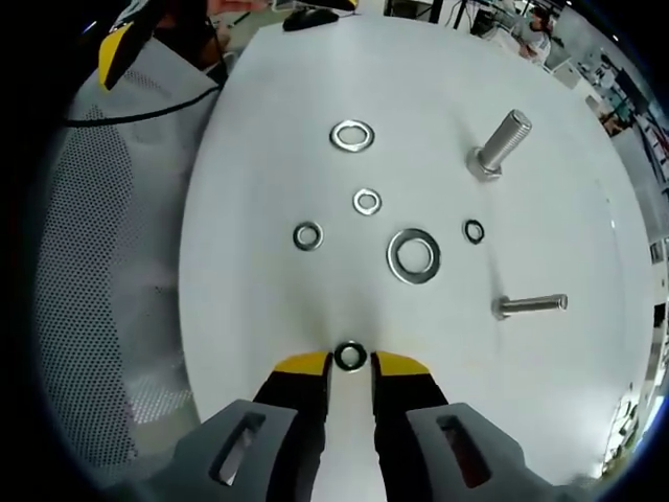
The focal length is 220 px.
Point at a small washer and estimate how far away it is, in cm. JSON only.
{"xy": [307, 225], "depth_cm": 13.8}
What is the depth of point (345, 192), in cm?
14.4
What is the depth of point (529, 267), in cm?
13.0
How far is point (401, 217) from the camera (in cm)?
13.9
